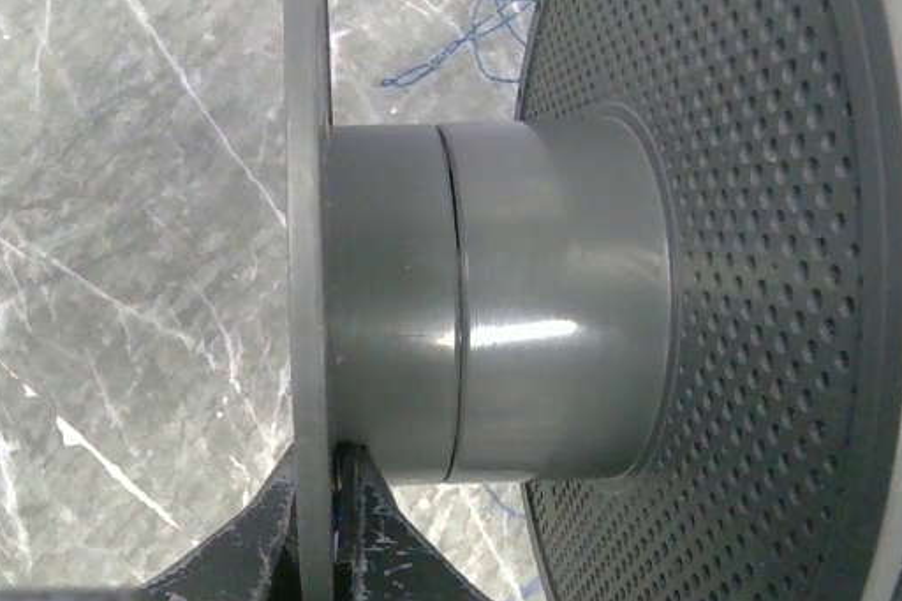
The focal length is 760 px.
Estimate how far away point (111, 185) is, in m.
0.52
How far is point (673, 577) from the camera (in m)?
0.14
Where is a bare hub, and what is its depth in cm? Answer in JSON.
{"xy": [502, 293], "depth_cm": 13.4}
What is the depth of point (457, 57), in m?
0.62
